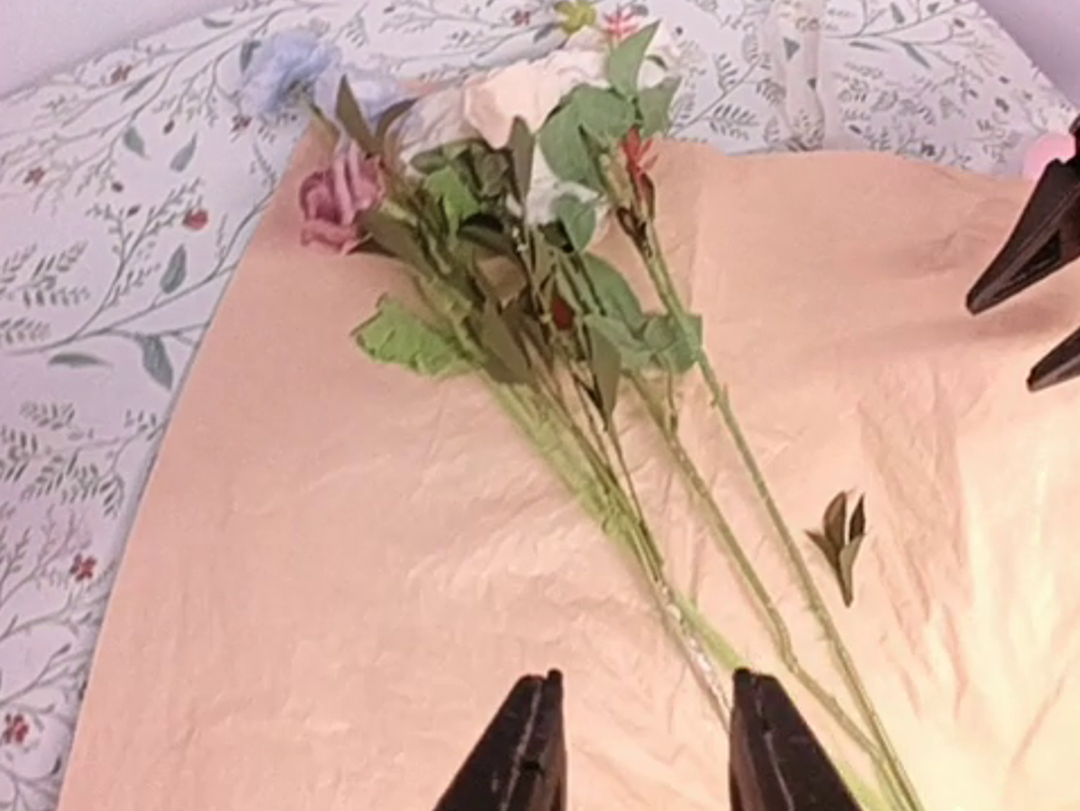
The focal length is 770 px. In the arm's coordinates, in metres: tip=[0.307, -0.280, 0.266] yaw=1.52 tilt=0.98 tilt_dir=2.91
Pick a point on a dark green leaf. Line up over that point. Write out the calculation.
Dark green leaf: pixel (624, 62)
Going straight down, the gripper lands at: (503, 705)
Error right in the picture: about 0.036 m
Error up in the picture: about 0.333 m
Picture right, in the arm's axes = (cos(yaw), sin(yaw)) = (cos(1.52), sin(1.52)) = (0.051, 0.999)
Picture up, in the arm's axes = (-sin(yaw), cos(yaw)) = (-0.999, 0.051)
Move = error right * picture right + error up * picture up = 0.036 * (0.051, 0.999) + 0.333 * (-0.999, 0.051) = (-0.331, 0.053) m
New position = tip + move = (0.307, -0.280) + (-0.331, 0.053) = (-0.024, -0.227) m
Distance to move = sqrt((-0.331)^2 + 0.053^2) = 0.335 m
Lined up before moving (within 0.02 m)? 0.335 >= 0.02, so no
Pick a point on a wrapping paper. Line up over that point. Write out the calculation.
Wrapping paper: pixel (353, 559)
Going straight down, the gripper lands at: (503, 705)
Error right in the picture: about -0.073 m
Error up in the picture: about 0.060 m
Picture right, in the arm's axes = (cos(yaw), sin(yaw)) = (cos(1.52), sin(1.52)) = (0.051, 0.999)
Picture up, in the arm's axes = (-sin(yaw), cos(yaw)) = (-0.999, 0.051)
Move = error right * picture right + error up * picture up = -0.073 * (0.051, 0.999) + 0.060 * (-0.999, 0.051) = (-0.064, -0.070) m
New position = tip + move = (0.307, -0.280) + (-0.064, -0.070) = (0.243, -0.350) m
Distance to move = sqrt((-0.064)^2 + (-0.070)^2) = 0.095 m
Lined up before moving (within 0.02 m)? 0.095 >= 0.02, so no
